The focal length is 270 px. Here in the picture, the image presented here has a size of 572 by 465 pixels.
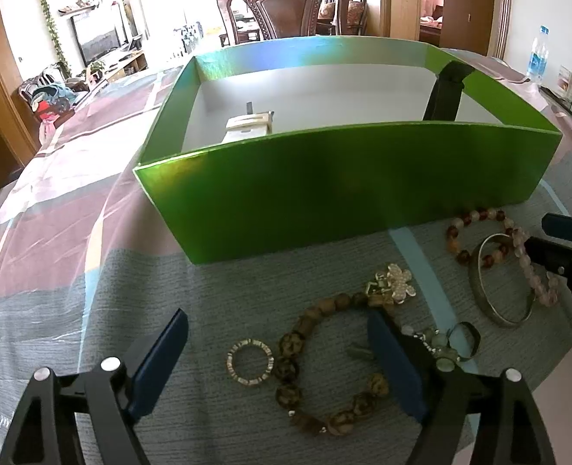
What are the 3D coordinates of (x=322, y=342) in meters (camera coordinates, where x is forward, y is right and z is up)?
(0.119, 0.018, -0.052)

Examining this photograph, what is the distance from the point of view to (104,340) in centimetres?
10.7

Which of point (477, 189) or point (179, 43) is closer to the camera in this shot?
point (477, 189)

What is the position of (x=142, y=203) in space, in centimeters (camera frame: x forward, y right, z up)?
(16.6, -9.9, 2.1)

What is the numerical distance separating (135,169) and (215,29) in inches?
212.07

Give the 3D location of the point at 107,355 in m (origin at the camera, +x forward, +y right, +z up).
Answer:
(0.104, -0.091, -0.063)

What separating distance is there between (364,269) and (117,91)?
58.6 cm

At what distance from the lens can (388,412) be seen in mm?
94

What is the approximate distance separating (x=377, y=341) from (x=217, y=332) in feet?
0.252

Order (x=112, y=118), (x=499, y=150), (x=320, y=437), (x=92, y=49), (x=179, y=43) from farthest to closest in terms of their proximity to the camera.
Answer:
(x=179, y=43) > (x=92, y=49) > (x=112, y=118) > (x=499, y=150) > (x=320, y=437)

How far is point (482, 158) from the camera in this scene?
0.385 ft

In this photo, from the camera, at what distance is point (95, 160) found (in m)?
0.252

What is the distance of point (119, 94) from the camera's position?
1.345 feet

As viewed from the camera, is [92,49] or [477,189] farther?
[92,49]

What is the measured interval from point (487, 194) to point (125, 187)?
0.267 metres

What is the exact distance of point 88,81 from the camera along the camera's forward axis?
2155 millimetres

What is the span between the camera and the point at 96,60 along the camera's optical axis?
253.1 centimetres

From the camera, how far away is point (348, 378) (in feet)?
0.350

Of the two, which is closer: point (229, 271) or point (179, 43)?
point (229, 271)

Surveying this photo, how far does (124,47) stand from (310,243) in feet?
17.553

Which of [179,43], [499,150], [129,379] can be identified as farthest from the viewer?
[179,43]

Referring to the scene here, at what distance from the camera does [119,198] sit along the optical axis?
0.569 feet

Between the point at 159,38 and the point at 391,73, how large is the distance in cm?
498.0
